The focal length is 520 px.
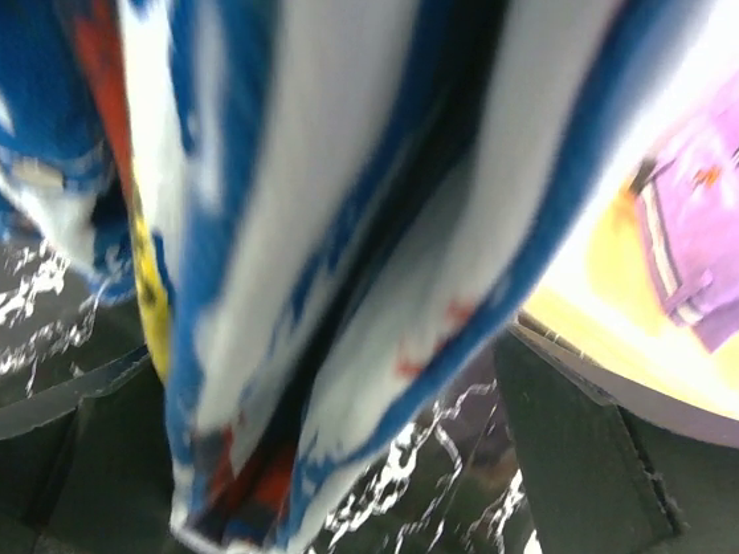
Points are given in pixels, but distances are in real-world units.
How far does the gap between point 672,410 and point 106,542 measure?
9.9 centimetres

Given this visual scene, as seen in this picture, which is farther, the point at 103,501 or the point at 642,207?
the point at 642,207

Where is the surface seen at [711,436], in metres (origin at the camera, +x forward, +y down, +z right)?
(0.070, 0.021, 0.046)

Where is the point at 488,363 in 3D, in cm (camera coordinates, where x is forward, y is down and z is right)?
(47.7, 7.9, 10.8)

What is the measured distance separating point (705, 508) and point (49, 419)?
92 mm

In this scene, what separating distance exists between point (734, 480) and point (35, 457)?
8.6cm

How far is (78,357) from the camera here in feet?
1.181

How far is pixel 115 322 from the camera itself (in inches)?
14.99

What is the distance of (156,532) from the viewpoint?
0.113 meters

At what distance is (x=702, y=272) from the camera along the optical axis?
416mm

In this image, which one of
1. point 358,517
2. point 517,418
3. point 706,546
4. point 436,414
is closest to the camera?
point 706,546

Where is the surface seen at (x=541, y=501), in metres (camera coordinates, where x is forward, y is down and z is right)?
(0.115, 0.049, 0.038)

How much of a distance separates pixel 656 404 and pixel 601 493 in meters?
0.017

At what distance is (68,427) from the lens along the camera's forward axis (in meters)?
0.079

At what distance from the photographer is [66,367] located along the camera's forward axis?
35.4cm

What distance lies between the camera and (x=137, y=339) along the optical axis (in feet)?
1.242

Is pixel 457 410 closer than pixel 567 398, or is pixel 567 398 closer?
pixel 567 398

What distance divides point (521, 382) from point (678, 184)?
1.466ft

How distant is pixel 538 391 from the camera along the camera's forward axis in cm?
11.5

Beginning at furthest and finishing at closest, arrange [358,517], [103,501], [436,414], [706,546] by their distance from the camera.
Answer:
[436,414]
[358,517]
[103,501]
[706,546]

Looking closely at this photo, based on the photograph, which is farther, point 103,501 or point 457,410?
point 457,410

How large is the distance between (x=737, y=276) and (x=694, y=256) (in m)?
0.041

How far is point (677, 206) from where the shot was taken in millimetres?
469
